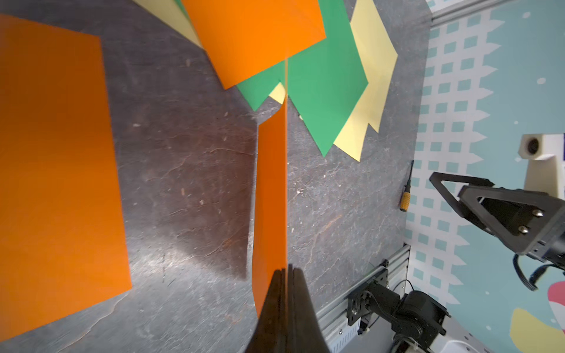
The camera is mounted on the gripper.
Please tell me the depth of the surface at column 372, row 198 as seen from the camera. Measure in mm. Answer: Looks like 472 mm.
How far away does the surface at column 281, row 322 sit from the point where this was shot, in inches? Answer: I'd say 2.7 in.
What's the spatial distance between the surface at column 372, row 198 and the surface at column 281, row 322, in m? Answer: Best guess: 0.454 m.
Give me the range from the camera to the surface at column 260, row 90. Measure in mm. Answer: It's 237 mm away.
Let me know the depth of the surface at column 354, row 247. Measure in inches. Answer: The surface at column 354, row 247 sits about 17.2 in away.
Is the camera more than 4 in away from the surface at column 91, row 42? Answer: yes
